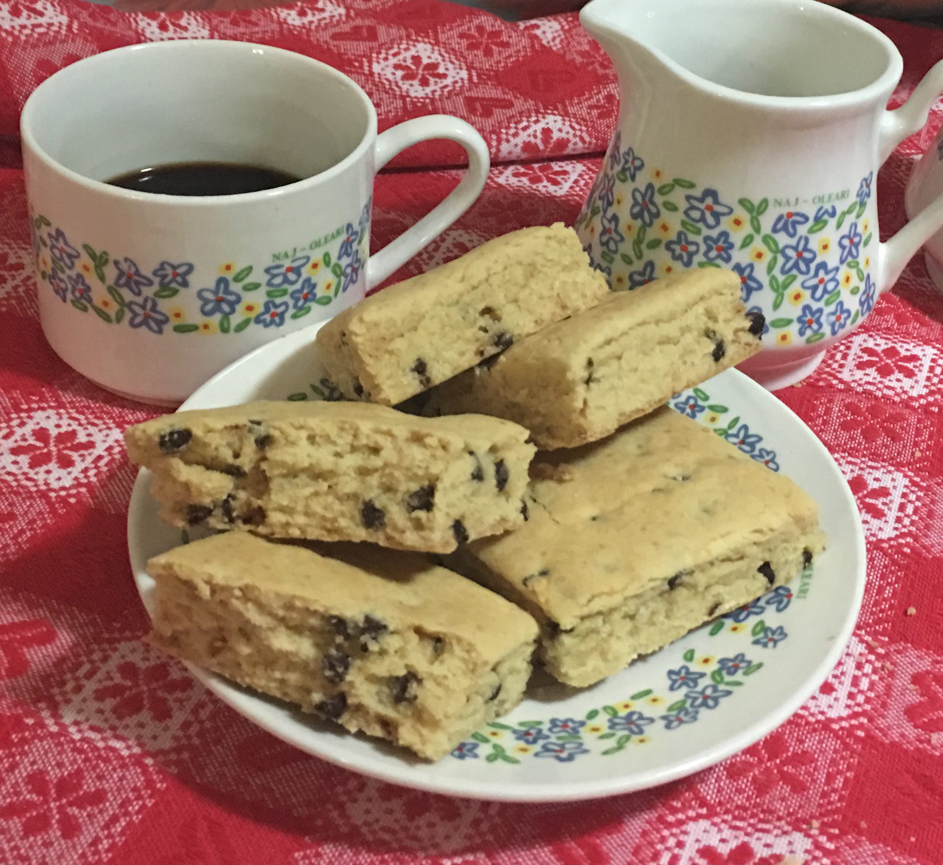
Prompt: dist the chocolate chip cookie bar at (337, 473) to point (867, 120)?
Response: Around 15.2 cm, point to point.

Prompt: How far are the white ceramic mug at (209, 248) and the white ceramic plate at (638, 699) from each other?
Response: ~13.6 cm

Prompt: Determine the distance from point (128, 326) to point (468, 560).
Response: ~10.0 cm

